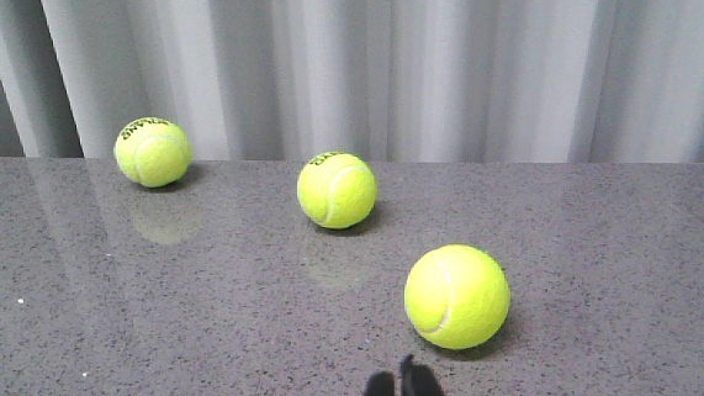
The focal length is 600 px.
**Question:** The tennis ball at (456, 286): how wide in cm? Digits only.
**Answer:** 6.6

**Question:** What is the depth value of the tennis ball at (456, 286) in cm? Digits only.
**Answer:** 36.3

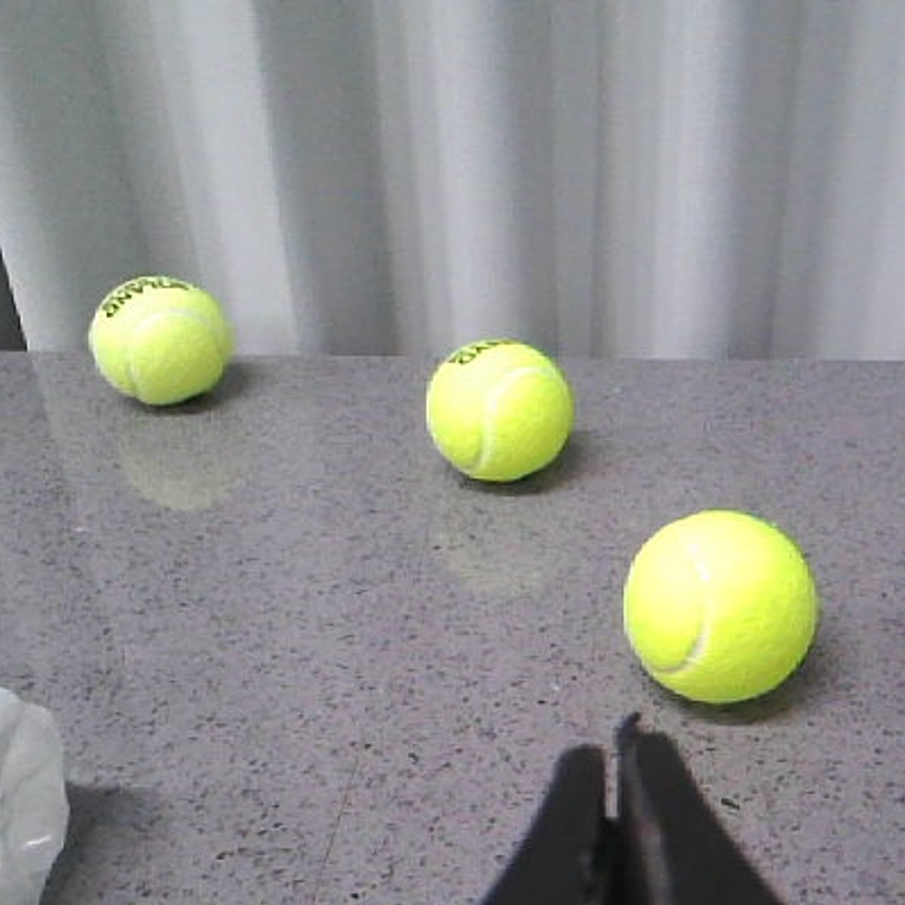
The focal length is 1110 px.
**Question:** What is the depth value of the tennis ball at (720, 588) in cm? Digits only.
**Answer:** 36.3

